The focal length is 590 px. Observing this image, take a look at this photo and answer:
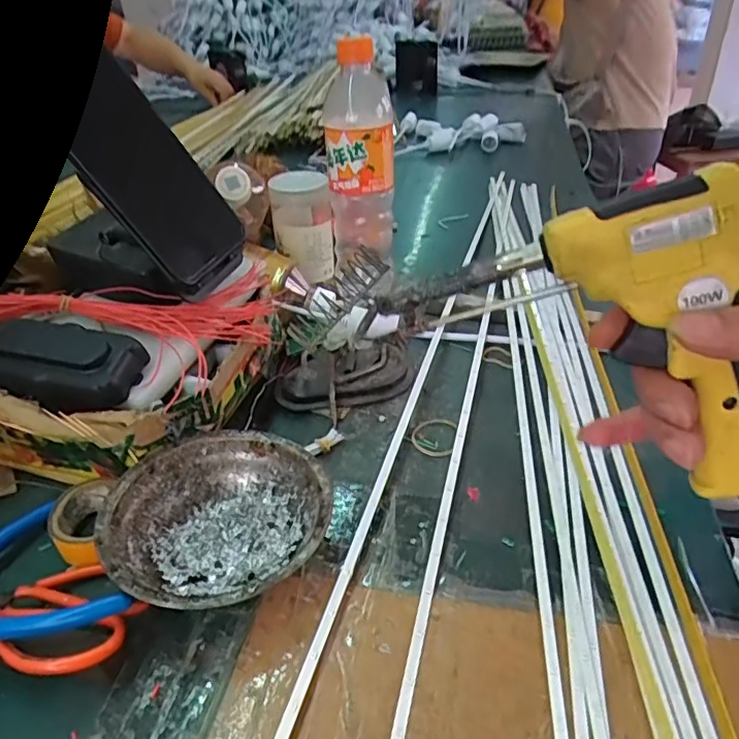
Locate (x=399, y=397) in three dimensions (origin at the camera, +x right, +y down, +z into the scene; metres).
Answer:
(0.025, 0.023, 0.477)

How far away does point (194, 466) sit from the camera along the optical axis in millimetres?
384

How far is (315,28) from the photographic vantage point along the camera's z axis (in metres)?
2.008

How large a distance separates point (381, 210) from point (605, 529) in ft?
1.139

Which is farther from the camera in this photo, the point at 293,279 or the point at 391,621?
the point at 293,279

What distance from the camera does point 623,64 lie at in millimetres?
1583

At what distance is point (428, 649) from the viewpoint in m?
0.301

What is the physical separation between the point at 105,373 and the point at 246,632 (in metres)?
0.182

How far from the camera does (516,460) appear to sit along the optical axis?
42.0cm

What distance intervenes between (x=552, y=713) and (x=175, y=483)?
0.249 m

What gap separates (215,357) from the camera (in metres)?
0.458

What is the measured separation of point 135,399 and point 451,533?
0.218m

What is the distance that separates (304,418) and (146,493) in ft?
0.450

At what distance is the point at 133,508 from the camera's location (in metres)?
0.352

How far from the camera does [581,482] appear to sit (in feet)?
1.237

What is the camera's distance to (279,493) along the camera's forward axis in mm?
382

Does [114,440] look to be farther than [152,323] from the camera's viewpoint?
No

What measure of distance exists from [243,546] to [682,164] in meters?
2.346

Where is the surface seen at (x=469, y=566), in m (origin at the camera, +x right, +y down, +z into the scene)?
(0.058, 0.115, 0.344)

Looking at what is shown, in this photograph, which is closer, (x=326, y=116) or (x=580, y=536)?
(x=580, y=536)

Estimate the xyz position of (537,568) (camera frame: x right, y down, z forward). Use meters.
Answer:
(0.096, 0.114, 0.337)

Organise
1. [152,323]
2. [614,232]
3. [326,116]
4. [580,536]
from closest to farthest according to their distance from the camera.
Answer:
[614,232], [580,536], [152,323], [326,116]

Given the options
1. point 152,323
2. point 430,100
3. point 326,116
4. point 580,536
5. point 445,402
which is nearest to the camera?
point 580,536
